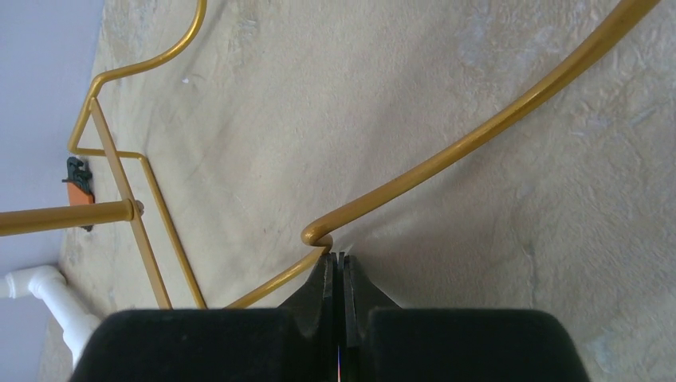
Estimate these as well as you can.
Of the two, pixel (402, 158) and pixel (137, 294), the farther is pixel (137, 294).
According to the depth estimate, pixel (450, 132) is 0.120m from the camera.
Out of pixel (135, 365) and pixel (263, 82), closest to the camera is pixel (135, 365).
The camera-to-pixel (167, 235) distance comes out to 0.258m.
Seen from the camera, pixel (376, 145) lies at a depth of 0.139m.
